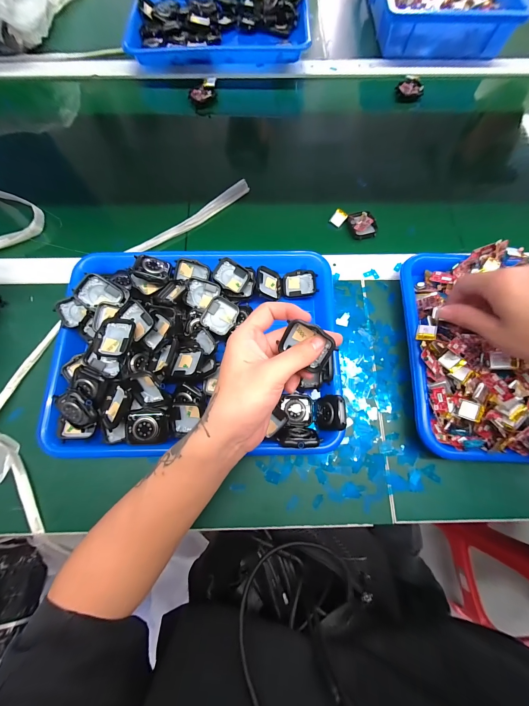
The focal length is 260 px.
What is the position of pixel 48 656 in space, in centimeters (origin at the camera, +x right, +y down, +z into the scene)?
(-16.3, 22.9, 19.4)

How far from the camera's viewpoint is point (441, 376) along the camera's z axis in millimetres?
290

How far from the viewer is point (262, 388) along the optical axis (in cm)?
19.2

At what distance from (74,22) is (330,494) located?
0.988 metres

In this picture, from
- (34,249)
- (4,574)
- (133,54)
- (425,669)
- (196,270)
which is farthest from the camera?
(4,574)

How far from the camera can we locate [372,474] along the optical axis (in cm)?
29.4

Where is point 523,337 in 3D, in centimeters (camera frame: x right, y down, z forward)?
(21.0, -1.2, 20.7)

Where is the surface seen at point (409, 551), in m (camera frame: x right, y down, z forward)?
(0.214, 0.292, 0.378)

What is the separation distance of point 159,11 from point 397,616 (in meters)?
1.055

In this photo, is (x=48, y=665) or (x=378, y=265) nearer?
(x=48, y=665)

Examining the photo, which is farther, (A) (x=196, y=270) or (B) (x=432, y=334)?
(A) (x=196, y=270)

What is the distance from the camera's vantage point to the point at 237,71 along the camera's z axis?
0.464 meters

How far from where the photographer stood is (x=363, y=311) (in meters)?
0.347

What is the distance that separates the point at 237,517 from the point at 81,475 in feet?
0.692

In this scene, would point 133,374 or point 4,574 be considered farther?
point 4,574

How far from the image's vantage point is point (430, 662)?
0.215 metres

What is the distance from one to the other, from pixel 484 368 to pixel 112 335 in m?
0.405

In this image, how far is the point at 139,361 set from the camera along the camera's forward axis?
0.937 feet

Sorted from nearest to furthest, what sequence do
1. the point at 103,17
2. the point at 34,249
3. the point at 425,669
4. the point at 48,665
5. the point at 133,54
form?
the point at 48,665 < the point at 425,669 < the point at 34,249 < the point at 133,54 < the point at 103,17

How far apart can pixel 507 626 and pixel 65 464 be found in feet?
3.857

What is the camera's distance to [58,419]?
280 mm

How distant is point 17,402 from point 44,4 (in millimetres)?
719

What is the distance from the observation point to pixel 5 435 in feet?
0.994
